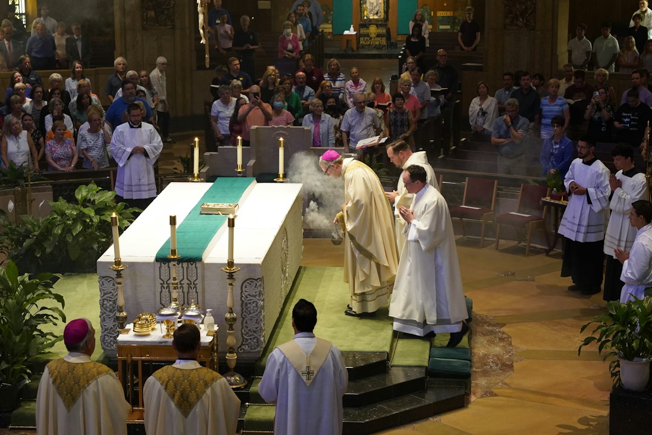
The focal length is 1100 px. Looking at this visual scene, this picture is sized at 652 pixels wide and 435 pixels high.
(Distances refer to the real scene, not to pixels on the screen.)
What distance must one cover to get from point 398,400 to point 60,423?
3.31m

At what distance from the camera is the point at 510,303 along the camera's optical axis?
11504 millimetres

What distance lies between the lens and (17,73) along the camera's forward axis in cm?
1518

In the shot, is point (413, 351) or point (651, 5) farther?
point (651, 5)

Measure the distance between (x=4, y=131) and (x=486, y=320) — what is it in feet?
21.6

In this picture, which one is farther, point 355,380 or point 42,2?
point 42,2

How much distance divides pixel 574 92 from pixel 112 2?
9.11 m

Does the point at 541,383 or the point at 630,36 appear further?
the point at 630,36

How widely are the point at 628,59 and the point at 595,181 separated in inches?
290

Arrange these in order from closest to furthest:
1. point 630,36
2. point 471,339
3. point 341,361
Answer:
point 341,361 → point 471,339 → point 630,36

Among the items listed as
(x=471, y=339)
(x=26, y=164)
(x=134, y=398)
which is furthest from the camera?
(x=26, y=164)

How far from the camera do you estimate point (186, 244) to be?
882 centimetres

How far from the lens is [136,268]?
28.2ft

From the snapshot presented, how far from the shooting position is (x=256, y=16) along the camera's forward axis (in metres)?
24.8

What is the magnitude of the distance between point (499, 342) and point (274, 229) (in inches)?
97.9

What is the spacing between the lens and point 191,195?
10742mm

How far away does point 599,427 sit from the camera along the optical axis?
8.45 metres

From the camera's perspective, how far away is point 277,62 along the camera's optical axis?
1970 centimetres

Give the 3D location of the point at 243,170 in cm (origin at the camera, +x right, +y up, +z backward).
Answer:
(-96, 55, -1288)

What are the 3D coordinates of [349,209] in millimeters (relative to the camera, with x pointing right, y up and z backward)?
(209, 74, -9831)

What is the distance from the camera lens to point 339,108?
49.6 ft

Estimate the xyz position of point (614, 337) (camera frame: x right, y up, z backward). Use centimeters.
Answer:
(214, -89, -818)

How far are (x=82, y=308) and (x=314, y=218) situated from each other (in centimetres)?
381
